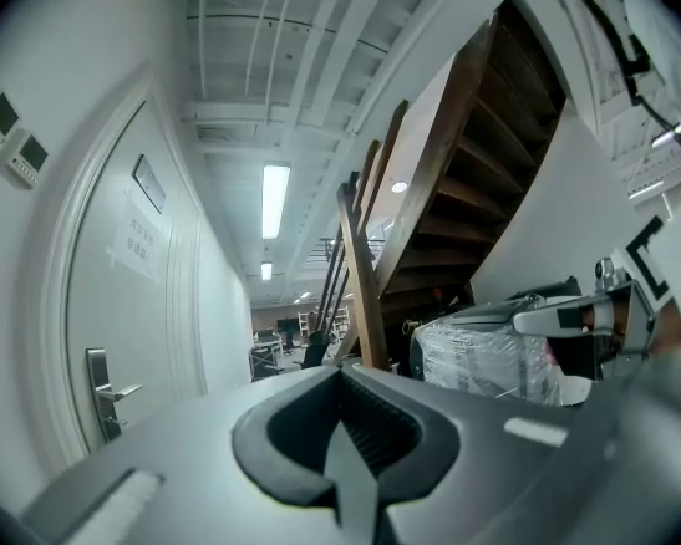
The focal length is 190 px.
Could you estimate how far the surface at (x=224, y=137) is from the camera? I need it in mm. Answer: 1094 millimetres
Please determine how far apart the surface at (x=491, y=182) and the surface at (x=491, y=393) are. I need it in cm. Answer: 131.1 centimetres
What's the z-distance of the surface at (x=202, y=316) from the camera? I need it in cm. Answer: 116.3 centimetres
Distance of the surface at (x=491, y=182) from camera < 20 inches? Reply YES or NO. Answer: NO
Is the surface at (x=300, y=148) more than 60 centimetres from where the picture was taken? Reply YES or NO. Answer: YES
